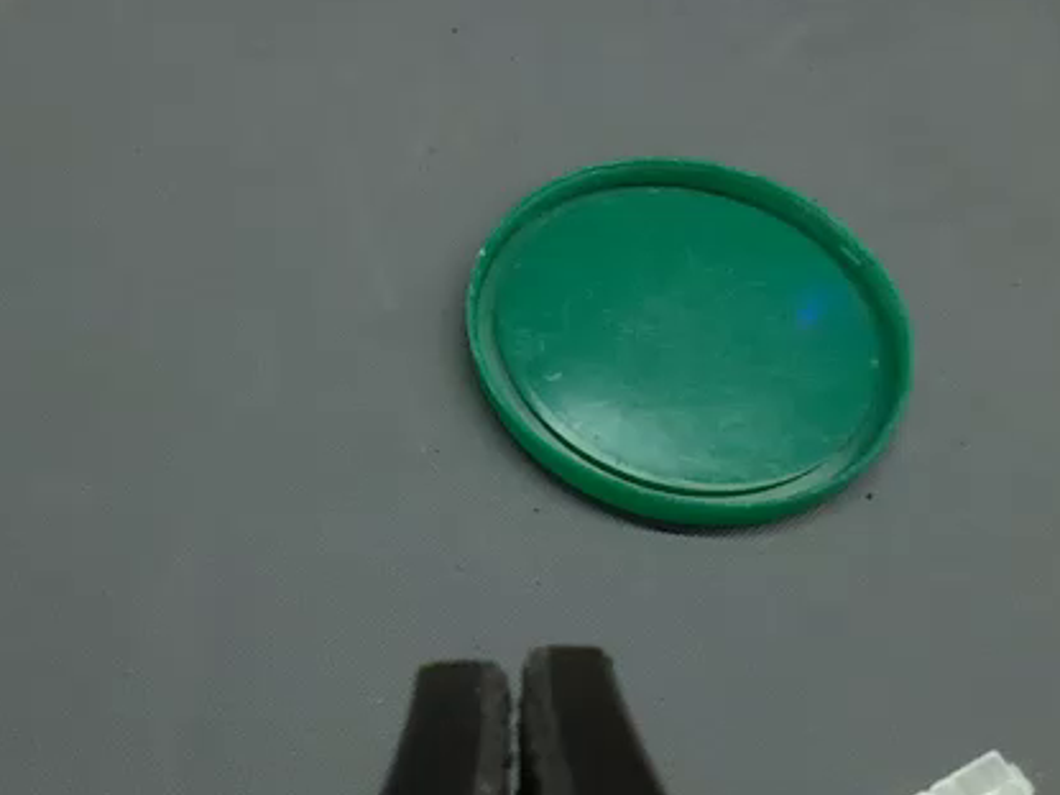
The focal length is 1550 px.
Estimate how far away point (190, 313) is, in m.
0.30
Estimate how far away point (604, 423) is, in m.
0.29
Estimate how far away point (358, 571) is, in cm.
26.9
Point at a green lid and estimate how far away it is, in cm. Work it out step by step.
Pixel: (690, 343)
Edge pixels: (471, 341), (908, 341)
Size in the image = 908 - 471 = 437 px
Actual size ~ 8.4 cm
Depth = focal length * actual size / size in the image = 1550 * 8.4 / 437 = 29.8 cm
